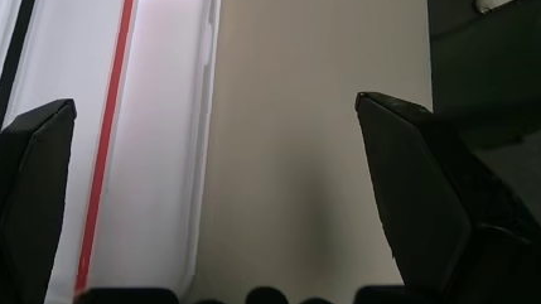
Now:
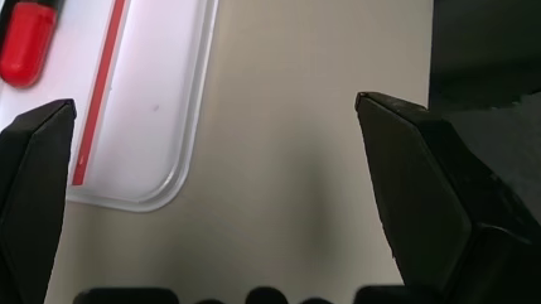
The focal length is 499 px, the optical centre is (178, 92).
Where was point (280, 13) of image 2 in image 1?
[277, 90]
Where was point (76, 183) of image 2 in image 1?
[79, 286]
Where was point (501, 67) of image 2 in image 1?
[499, 108]
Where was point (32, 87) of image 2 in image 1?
hidden
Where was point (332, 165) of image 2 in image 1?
[344, 251]
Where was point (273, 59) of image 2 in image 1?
[273, 140]
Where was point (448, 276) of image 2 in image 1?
on the gripper
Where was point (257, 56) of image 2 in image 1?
[258, 136]
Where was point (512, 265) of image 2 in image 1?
on the gripper
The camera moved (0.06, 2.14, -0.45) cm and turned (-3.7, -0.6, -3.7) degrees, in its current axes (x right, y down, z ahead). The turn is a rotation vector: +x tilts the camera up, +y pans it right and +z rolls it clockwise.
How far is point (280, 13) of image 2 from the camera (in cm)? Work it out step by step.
In image 1: (277, 90)
Lens distortion: small
With the camera's turn undone = (277, 90) rotated by (3.7, 0.6, 3.7) degrees = (284, 64)
Disparity in y = 64 - 13 = 51 px
Pixels from centre = 64 - 92 = -28 px
Depth = (focal length * move down - pixels from centre * move ahead) / disparity = (499 * 2.14 - (-28) * (-0.45)) / 51 = (1067.86 - 12.6) / 51 = 1055.26 / 51 = 20.7 cm
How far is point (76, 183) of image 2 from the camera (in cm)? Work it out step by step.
In image 1: (79, 286)
Lens distortion: small
With the camera's turn undone = (79, 286) rotated by (3.7, 0.6, 3.7) degrees = (76, 243)
Disparity in y = 243 - 183 = 60 px
Pixels from centre = 243 - 92 = 151 px
Depth = (focal length * move down - pixels from centre * move ahead) / disparity = (499 * 2.14 - 151 * (-0.45)) / 60 = (1067.86 - (-67.95)) / 60 = 1135.81 / 60 = 18.9 cm
